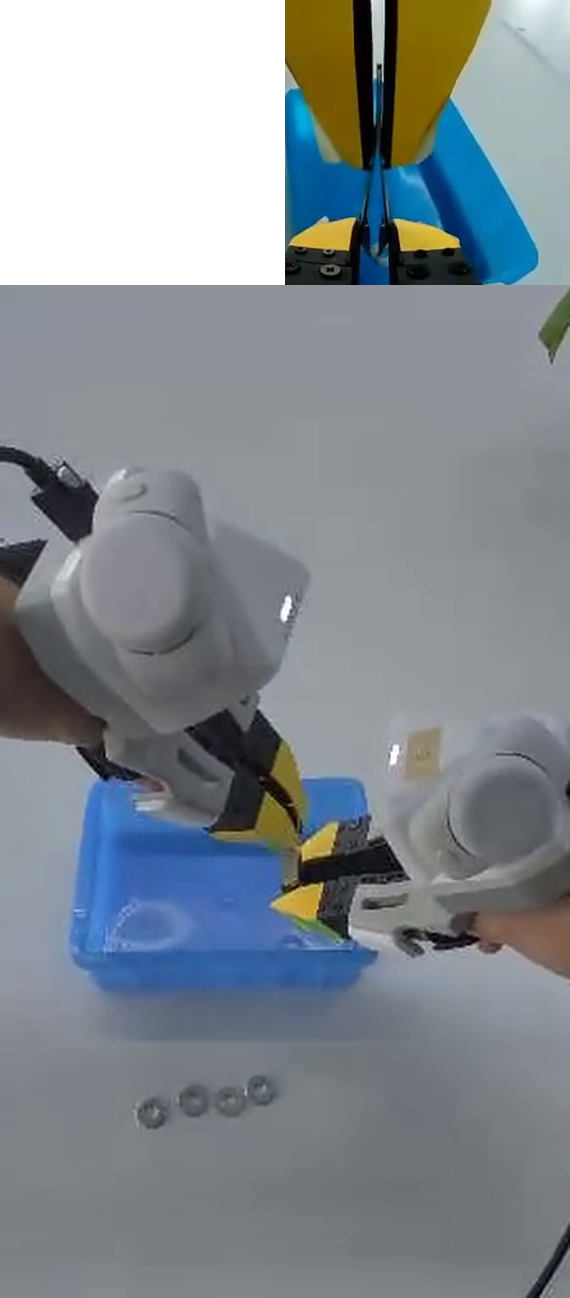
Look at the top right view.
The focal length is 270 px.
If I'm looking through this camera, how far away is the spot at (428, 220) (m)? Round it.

0.19 m

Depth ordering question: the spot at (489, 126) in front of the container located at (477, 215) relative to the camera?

no

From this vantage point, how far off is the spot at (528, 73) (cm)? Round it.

35 cm

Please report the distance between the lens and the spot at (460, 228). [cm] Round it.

19 cm

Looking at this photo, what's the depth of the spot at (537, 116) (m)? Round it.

0.29 m

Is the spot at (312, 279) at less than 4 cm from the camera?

no

